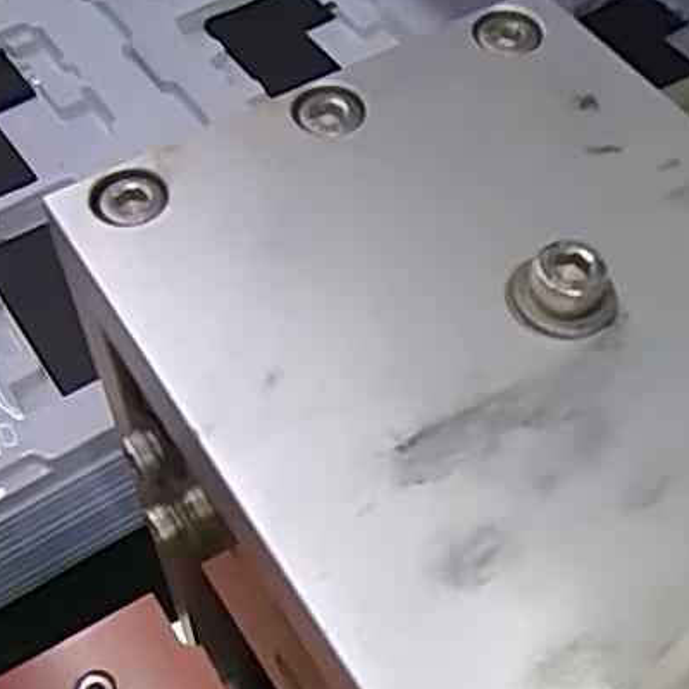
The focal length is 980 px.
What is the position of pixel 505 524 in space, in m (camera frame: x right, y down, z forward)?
(0.017, 0.019, 0.101)

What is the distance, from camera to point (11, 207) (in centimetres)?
35.9

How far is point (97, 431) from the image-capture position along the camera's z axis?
0.31 meters

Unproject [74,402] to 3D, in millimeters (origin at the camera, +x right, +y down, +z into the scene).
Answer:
(-87, 19, 313)

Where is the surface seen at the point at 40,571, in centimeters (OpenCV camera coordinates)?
(-11.0, 8.2, 34.2)

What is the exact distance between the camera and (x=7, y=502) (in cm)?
30.3

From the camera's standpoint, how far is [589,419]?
11.0 cm

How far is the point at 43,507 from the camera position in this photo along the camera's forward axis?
1.032 feet

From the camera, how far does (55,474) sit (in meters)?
0.31

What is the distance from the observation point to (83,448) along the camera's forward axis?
0.31m

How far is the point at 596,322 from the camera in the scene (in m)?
0.12

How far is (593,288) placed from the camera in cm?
11.6
